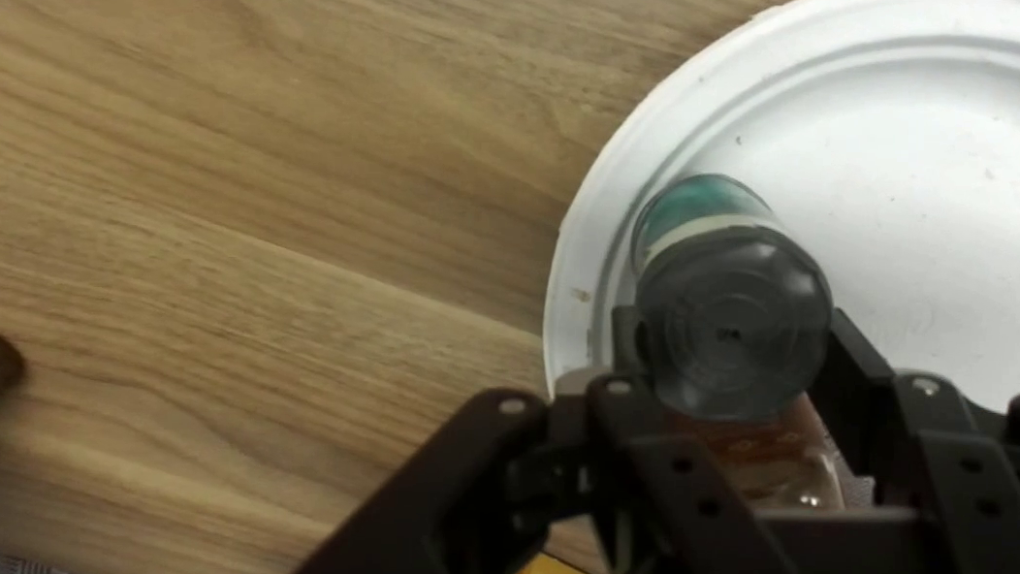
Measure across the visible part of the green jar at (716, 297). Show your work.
Physical size ≈ 4.2 cm
Edge pixels: (634, 296), (831, 299)
Size in pixels = √((831 − 634)² + (299 − 296)²) = 197 px
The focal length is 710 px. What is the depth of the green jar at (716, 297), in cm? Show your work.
Depth = focal length × physical size / size in pixels = 710 × 4.2 / 197 = 15.1 cm
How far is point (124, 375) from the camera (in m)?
0.256
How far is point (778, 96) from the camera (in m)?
0.201
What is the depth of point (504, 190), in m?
0.227
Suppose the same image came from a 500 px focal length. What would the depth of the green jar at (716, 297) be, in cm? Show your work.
Depth = focal length × physical size / size in pixels = 500 × 4.2 / 197 = 10.7 cm
